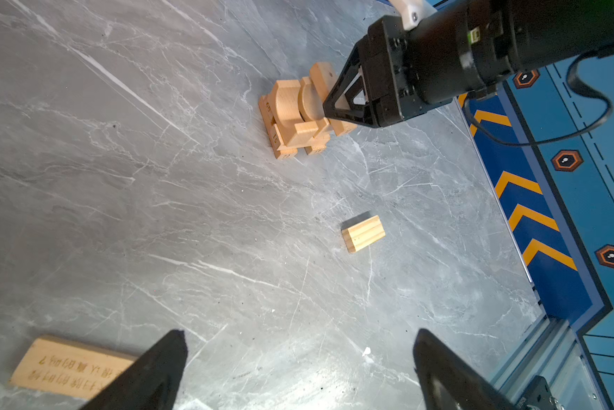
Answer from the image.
How far laterally do the gripper fingers have to travel to be aligned with the printed bar at (69, 366)?
Options: left 153 mm | right 153 mm
left 153 mm
How far ahead along the tool axis is the printed bar at (69, 366) from the TCP?
Options: 64 mm | 38 mm | 22 mm
38 mm
